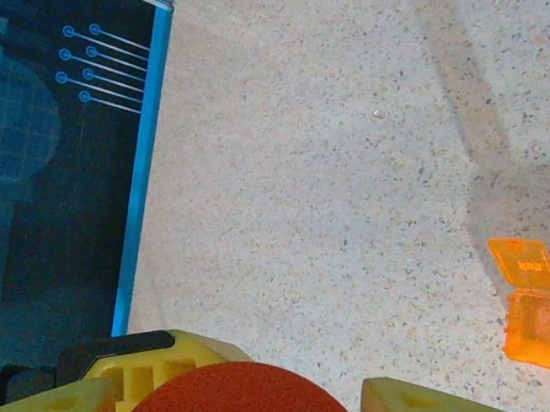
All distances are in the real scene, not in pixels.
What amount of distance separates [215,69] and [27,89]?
11.67 inches

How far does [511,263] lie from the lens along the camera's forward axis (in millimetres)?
266

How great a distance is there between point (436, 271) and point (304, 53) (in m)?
0.258

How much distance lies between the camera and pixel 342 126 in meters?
0.433

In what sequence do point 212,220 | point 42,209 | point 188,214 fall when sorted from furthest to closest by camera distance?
point 42,209 → point 188,214 → point 212,220

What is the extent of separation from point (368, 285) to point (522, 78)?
17.7 centimetres

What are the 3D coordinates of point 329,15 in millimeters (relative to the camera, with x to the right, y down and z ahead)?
(51, -181, 470)

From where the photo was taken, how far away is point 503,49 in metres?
0.334

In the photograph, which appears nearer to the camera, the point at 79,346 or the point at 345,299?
the point at 79,346

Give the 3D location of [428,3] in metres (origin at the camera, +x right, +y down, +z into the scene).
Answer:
(0.117, -0.156, 0.385)

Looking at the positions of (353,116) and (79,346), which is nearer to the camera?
(79,346)

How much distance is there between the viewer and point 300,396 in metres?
0.079

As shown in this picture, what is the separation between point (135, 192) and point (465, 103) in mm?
560

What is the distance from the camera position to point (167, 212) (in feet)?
2.141

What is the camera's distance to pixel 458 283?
32.8 cm

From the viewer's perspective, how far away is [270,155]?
1.651 ft

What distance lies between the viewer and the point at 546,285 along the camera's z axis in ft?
0.864

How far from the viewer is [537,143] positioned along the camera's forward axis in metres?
0.307

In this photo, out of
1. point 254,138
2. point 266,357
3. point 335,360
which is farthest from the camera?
point 254,138

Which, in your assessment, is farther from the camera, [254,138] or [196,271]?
[196,271]

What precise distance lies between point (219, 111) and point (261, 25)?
0.110 meters

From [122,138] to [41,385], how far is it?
682mm

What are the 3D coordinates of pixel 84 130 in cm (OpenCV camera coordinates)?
(-30.1, -11.8, 73.9)
